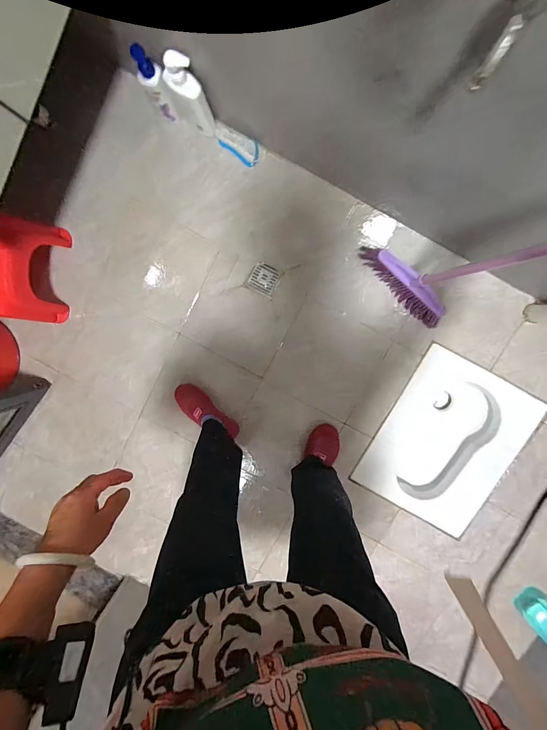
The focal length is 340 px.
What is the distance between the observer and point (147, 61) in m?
0.781

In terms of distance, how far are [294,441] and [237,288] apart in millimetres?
540

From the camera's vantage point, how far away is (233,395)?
1.127 meters

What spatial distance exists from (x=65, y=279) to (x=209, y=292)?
46.2 cm

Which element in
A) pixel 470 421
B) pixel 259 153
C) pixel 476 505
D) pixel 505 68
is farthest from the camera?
pixel 470 421

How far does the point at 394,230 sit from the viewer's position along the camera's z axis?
969 millimetres

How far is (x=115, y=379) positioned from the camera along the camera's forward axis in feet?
3.785

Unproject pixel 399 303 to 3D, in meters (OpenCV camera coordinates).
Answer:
(0.384, -0.186, 1.025)

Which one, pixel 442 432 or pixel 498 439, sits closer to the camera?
pixel 498 439

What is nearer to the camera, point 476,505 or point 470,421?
point 476,505

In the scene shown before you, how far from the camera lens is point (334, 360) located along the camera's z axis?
3.490ft

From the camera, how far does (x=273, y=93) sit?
0.901 meters

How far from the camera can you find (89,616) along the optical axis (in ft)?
3.901

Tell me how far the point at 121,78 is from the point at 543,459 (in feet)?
5.482

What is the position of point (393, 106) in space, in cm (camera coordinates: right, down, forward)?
(30.6, -65.5, 85.3)

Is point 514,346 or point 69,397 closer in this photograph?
point 514,346

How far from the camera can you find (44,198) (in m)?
1.019

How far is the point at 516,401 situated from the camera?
3.402 feet

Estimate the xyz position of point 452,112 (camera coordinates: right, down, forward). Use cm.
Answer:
(41.9, -58.8, 78.6)

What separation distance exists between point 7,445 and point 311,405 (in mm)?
1064

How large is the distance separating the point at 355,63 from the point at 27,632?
1197mm

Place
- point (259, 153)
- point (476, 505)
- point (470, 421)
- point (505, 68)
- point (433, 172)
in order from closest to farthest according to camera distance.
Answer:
point (505, 68) → point (433, 172) → point (259, 153) → point (476, 505) → point (470, 421)

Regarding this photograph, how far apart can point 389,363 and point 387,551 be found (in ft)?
2.110
